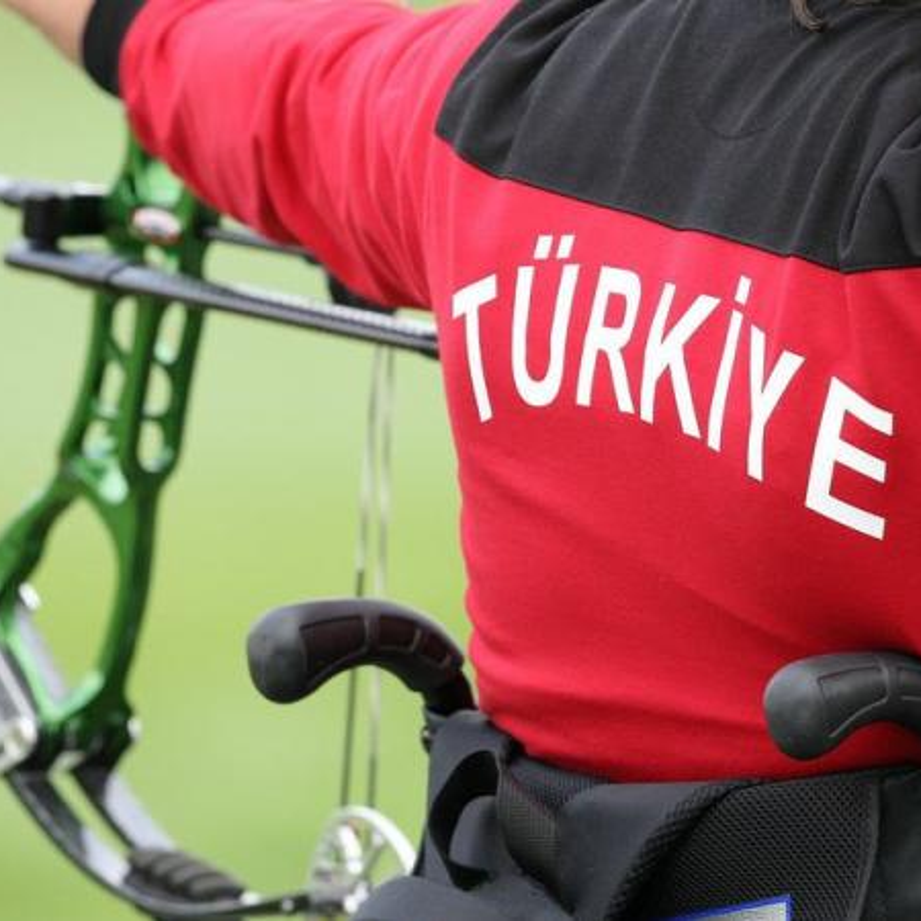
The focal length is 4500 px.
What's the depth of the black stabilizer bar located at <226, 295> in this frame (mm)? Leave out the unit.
2779
